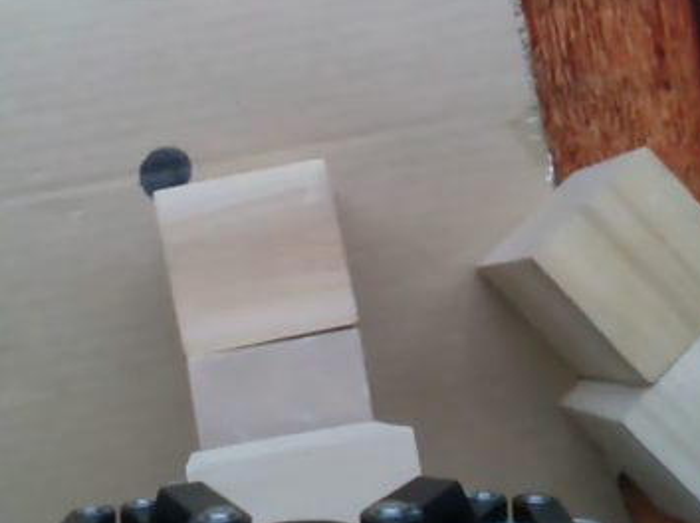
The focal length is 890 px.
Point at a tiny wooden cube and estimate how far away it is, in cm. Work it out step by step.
Position in the image: (621, 270)
Opposite edges: (549, 340), (693, 200)
Size in the image = √((693 - 549)² + (340 - 200)²) = 201 px
True size ≈ 7.5 cm
Distance = focal length × true size / size in the image = 890 × 7.5 / 201 = 33.2 cm
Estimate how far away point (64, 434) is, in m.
0.359
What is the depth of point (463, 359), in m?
0.363
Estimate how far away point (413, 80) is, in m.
0.371
